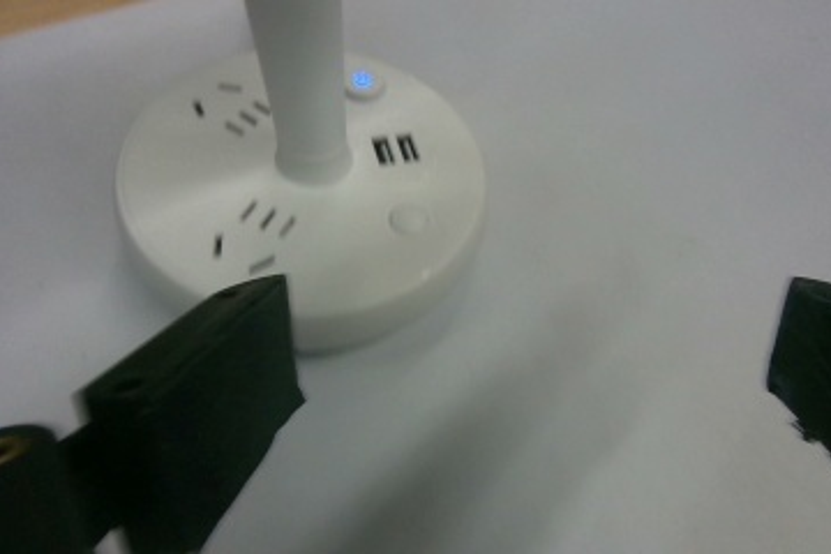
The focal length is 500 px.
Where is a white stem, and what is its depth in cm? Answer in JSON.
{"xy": [296, 26], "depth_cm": 11.5}
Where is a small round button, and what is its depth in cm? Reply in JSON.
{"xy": [407, 215], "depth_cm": 16.1}
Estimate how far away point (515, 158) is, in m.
0.224
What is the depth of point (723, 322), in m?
0.202
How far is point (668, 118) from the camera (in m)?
0.261
